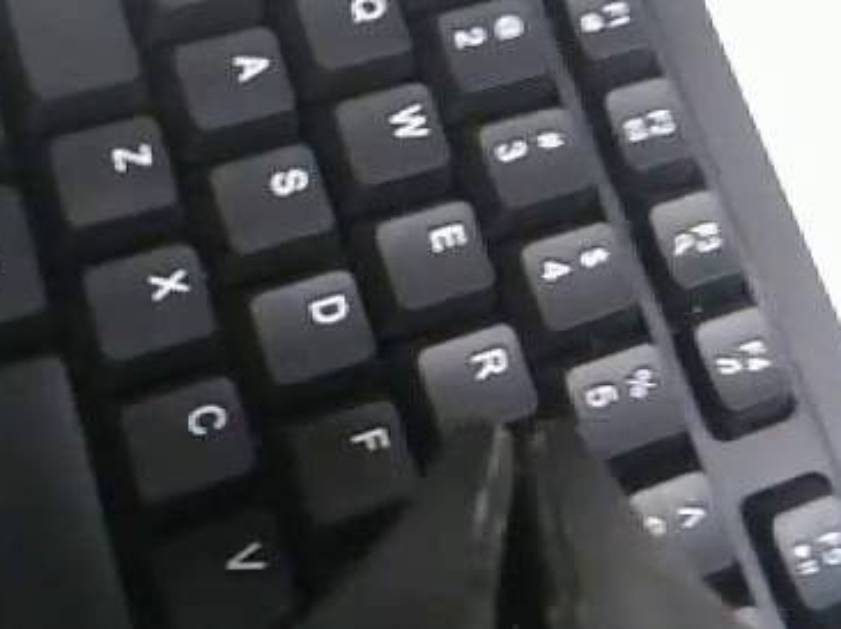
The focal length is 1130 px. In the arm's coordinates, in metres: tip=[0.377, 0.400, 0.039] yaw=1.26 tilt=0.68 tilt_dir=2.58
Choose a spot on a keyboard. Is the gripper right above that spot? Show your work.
Keyboard: pixel (224, 182)
Spot straight below the gripper: (462, 568)
Error right in the image: about -0.035 m
Error up in the image: about 0.050 m
Image right, in the arm's axes = (cos(yaw), sin(yaw)) = (cos(1.26), sin(1.26)) = (0.306, 0.952)
Image up, in the arm's axes = (-sin(yaw), cos(yaw)) = (-0.952, 0.306)
Move = error right * image right + error up * image up = -0.035 * (0.306, 0.952) + 0.050 * (-0.952, 0.306) = (-0.058, -0.018) m
New position = tip + move = (0.377, 0.400) + (-0.058, -0.018) = (0.319, 0.382) m
Distance to move = sqrt((-0.058)^2 + (-0.018)^2) = 0.061 m
Lined up (within 0.02 m)? 0.061 >= 0.02, so no
